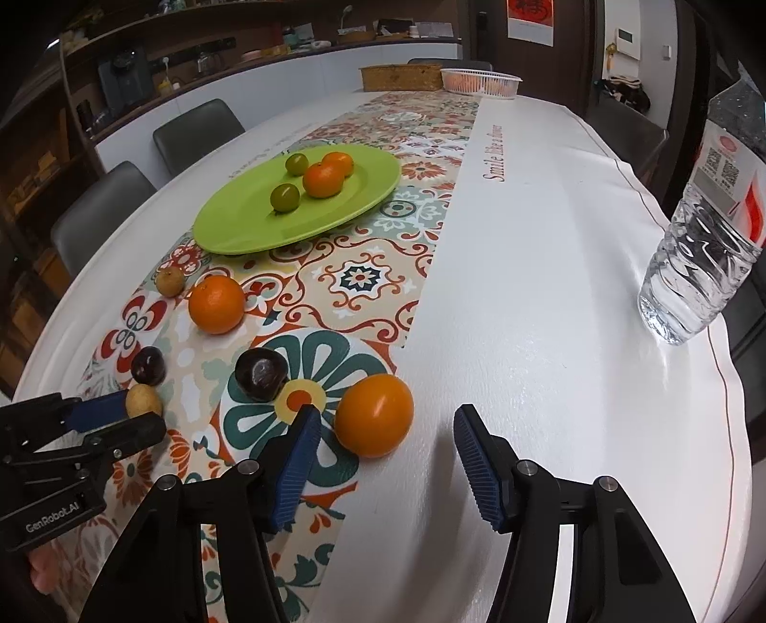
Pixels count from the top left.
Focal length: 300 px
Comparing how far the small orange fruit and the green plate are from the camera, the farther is the green plate.
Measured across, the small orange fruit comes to 3.1 cm.
